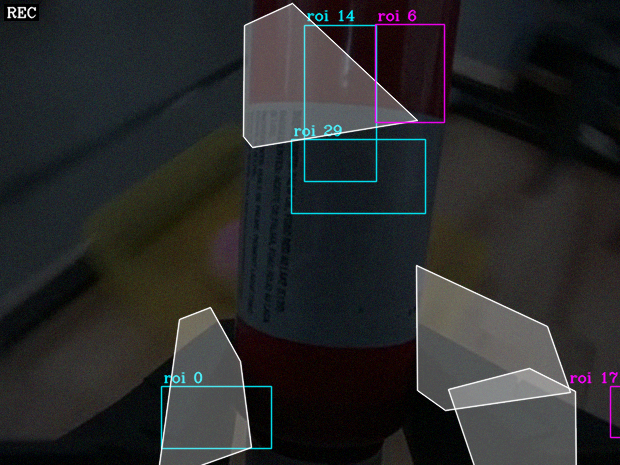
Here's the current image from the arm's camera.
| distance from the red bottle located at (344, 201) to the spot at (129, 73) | 2.592 m |
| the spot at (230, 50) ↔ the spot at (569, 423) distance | 2.864 m |
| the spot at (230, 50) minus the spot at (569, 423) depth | 2.635 m |
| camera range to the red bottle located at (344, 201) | 0.074 m |
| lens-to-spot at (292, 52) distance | 0.073 m |
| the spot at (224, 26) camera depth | 2.903 m |
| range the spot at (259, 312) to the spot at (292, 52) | 0.041 m |
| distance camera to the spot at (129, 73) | 2.380 m |
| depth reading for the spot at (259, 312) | 0.081 m |
